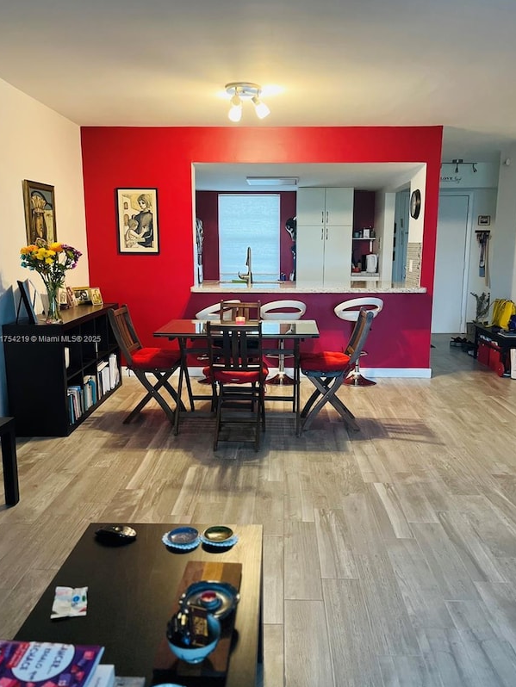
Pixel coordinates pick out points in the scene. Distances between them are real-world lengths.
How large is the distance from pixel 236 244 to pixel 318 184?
202cm

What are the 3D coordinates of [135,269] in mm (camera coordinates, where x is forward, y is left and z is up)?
(5487, 1284, 774)

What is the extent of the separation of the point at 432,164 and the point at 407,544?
3.98 meters

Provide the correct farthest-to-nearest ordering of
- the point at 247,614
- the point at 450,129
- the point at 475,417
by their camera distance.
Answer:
1. the point at 450,129
2. the point at 475,417
3. the point at 247,614

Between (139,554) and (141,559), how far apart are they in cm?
3

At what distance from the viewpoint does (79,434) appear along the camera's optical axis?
3.98 metres

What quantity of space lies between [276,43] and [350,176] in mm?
3721

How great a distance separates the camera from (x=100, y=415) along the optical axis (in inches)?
174

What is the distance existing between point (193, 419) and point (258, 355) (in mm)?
989

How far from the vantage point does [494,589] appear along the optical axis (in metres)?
2.17

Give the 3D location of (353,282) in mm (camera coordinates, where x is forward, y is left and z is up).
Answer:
(7017, -1292, 820)

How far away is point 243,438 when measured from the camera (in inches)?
152

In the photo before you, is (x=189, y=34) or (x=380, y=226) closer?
(x=189, y=34)

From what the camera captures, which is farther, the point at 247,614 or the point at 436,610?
the point at 436,610

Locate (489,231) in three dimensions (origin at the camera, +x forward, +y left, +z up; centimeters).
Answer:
(771, -345, 168)

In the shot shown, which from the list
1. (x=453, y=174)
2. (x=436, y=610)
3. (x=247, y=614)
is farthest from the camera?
(x=453, y=174)

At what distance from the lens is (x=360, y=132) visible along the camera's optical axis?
5144 mm

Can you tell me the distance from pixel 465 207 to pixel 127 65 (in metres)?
5.86

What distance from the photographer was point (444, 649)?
6.09 feet

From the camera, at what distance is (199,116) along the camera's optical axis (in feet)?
15.5

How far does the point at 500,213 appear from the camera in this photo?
6408mm

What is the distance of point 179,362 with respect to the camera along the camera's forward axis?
4.16 metres

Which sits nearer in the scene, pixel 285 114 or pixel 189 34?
pixel 189 34
